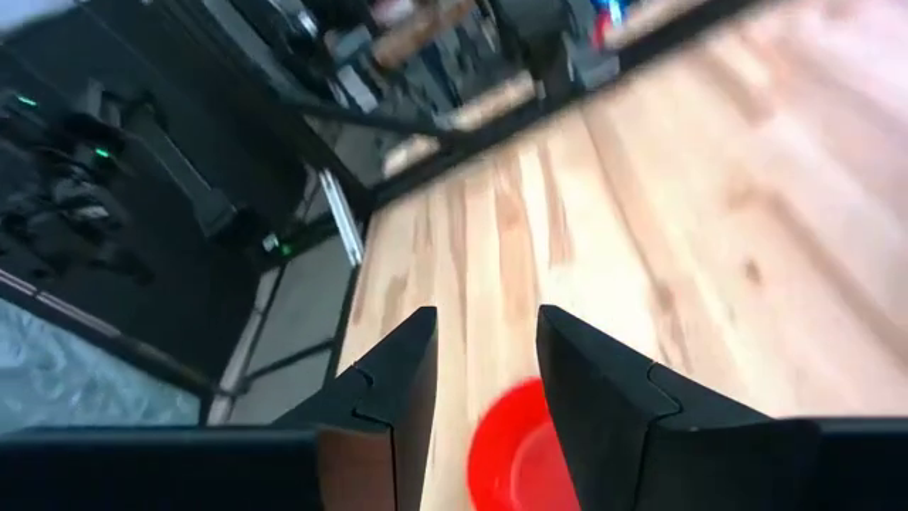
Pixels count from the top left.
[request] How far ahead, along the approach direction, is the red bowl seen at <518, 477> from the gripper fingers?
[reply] Approximately 17.3 cm.
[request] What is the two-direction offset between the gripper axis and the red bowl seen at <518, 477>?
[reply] You'd move 3.8 cm right and 22.6 cm down.
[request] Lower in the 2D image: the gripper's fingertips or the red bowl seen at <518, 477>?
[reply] In the 2D image, the red bowl seen at <518, 477> appears lower than the gripper's fingertips.
